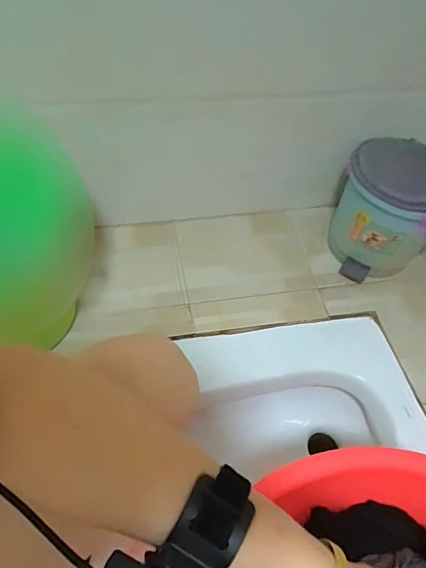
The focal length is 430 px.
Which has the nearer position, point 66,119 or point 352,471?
point 352,471

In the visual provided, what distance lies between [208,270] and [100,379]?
2.440 feet

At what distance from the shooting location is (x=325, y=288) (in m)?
0.995

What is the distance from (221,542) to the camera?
0.223 metres

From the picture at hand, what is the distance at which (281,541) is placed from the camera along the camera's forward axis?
22.8cm

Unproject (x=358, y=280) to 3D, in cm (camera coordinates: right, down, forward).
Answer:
(34.0, -0.7, 100.8)

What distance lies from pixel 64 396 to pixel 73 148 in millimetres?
885

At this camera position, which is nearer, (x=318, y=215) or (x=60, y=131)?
(x=60, y=131)

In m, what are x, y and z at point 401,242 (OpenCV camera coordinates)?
(0.405, -0.088, 0.933)

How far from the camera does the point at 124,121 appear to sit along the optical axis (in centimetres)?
91.1

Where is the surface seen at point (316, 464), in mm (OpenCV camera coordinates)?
(137, 240, 568)

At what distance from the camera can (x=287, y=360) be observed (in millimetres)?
863

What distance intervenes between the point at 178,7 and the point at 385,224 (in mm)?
578

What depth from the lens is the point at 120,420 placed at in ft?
0.824

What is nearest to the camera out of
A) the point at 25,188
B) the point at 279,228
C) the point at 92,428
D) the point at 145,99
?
the point at 92,428

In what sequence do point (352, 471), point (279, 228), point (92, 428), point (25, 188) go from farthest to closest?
point (279, 228)
point (352, 471)
point (25, 188)
point (92, 428)

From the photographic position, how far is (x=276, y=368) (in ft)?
2.817

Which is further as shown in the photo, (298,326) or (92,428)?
(298,326)

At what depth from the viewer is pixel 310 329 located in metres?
0.923

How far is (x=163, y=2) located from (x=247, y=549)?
1.906ft

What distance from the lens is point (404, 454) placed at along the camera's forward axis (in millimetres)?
588

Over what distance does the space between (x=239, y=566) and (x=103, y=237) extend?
83.5 centimetres

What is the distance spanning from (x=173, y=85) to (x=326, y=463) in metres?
0.679
